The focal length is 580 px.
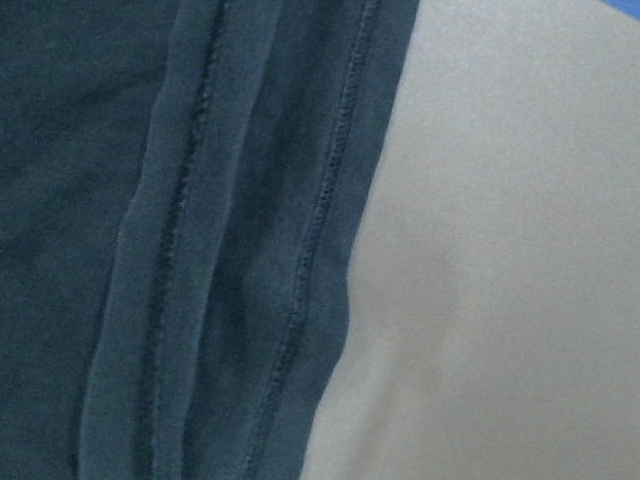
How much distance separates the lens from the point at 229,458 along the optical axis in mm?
190

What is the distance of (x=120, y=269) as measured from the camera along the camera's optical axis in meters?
0.182

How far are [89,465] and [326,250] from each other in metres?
0.099

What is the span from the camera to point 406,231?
0.206 m

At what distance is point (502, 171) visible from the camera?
213 mm

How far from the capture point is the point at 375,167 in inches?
8.00

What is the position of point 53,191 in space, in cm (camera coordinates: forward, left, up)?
(17.9, 8.0, 1.5)

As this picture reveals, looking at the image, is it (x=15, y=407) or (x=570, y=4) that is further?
(x=570, y=4)

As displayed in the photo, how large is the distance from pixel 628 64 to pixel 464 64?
7.0 centimetres

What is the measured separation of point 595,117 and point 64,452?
0.219 meters

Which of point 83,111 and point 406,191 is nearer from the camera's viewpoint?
point 83,111

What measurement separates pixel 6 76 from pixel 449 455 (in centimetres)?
19.2

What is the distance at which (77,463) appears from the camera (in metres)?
0.181

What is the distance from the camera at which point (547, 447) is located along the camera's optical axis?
0.719ft

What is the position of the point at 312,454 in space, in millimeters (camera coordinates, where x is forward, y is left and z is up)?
(201, 3, -74)

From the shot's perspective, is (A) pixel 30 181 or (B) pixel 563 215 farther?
(B) pixel 563 215

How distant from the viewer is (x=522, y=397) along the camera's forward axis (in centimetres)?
21.7

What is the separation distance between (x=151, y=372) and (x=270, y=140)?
8.3cm

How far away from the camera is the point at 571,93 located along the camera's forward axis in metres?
0.218

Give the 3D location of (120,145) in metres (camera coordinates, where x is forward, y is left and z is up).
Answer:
(0.183, 0.062, 0.029)

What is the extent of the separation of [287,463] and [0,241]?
11.3cm
